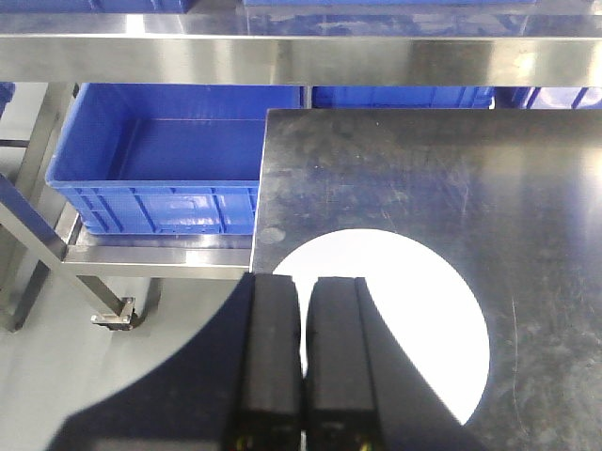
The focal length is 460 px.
### Tell me the distance from the camera to the surface at (169, 64).
48.0 cm.

### depth from camera for the surface at (388, 395)
7.5 cm.

### Which is closer to where the photo was taken from, the surface at (514, 403) or the surface at (200, 428)?
The surface at (200, 428).

### The surface at (23, 386) nearer to the lens than the surface at (109, 173)?
No.

